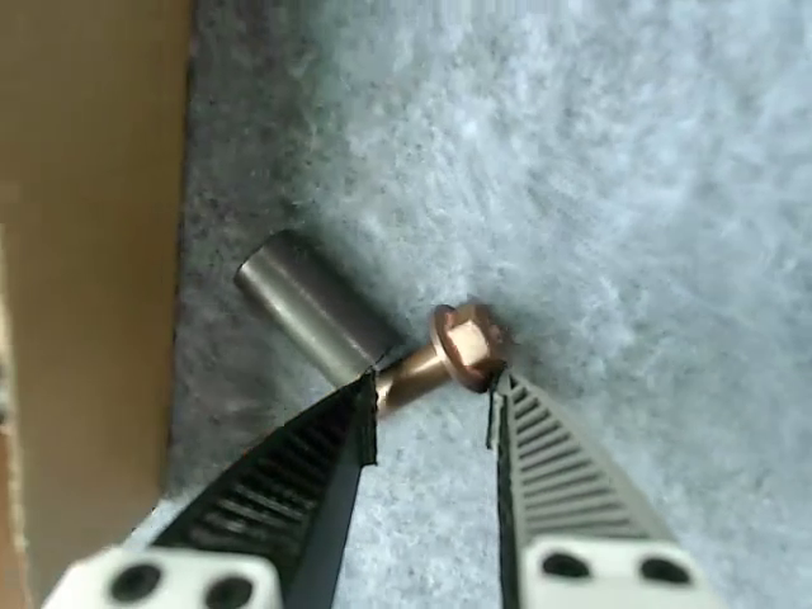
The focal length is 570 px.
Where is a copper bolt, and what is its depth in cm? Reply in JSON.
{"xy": [463, 352], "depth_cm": 11.8}
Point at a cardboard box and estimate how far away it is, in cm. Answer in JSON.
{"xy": [91, 69], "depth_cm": 9.8}
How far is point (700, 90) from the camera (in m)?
0.104
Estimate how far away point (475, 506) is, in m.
0.143
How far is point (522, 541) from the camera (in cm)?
8.5
